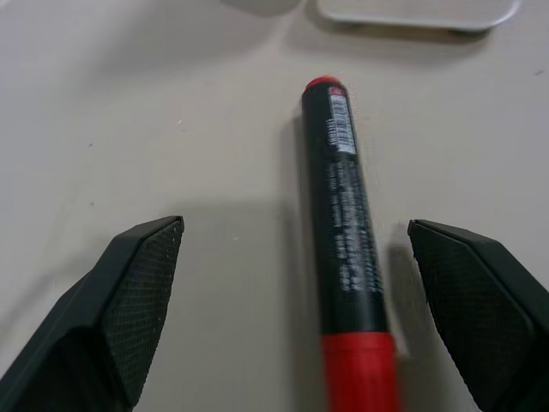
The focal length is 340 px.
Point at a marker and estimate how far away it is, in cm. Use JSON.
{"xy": [357, 341], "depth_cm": 8.1}
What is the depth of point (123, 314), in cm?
6.4
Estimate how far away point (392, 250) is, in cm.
10.6
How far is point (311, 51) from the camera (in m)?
0.16
